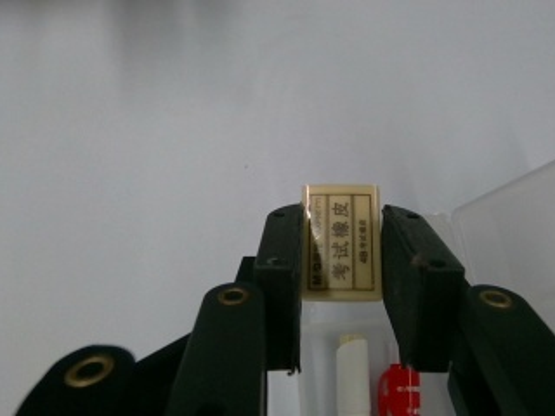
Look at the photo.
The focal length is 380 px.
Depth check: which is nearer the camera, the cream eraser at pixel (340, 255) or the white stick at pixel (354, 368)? The cream eraser.
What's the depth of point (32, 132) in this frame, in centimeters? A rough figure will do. 21 cm.
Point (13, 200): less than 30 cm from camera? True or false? True.
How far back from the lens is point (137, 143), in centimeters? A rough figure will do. 21 cm.
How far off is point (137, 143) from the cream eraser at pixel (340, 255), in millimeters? 151 mm.
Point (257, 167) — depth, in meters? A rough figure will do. 0.20 m.
